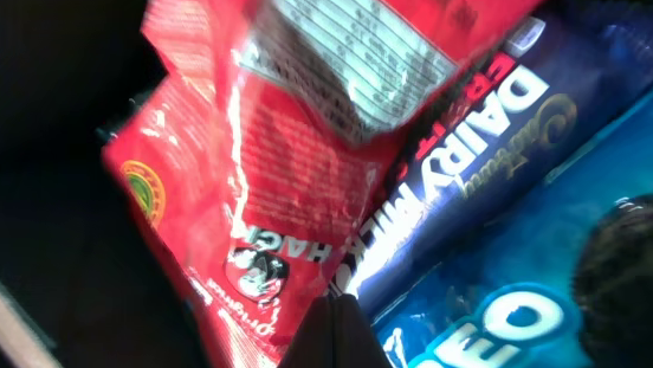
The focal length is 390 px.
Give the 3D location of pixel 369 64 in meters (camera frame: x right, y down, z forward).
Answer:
(0.010, -0.028, 0.091)

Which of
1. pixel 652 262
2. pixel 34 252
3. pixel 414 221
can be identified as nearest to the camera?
pixel 652 262

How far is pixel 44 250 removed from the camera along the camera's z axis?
0.151m

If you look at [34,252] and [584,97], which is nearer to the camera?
[584,97]

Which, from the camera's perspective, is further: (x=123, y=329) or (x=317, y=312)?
(x=123, y=329)

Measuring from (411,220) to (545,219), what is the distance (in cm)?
3.3

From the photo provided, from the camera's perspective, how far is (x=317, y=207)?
0.350 ft

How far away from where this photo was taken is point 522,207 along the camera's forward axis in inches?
3.75

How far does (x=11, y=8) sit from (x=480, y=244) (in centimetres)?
14.5

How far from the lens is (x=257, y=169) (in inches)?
3.94

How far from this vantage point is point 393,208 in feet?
0.358

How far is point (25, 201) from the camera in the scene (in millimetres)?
156

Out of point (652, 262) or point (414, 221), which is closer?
point (652, 262)

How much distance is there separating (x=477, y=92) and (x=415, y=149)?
2.1 cm

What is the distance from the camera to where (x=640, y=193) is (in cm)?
8.0

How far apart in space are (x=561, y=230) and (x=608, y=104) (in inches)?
1.21

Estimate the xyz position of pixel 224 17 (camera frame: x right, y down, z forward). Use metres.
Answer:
(-0.025, -0.040, 0.093)

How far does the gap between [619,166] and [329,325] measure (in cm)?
7.2

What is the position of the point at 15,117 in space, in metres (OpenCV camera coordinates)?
(-0.111, -0.024, 0.137)

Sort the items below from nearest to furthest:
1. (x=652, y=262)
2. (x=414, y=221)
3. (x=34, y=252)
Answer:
(x=652, y=262)
(x=414, y=221)
(x=34, y=252)

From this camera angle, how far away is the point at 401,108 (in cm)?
9.4

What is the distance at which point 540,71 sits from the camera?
89mm
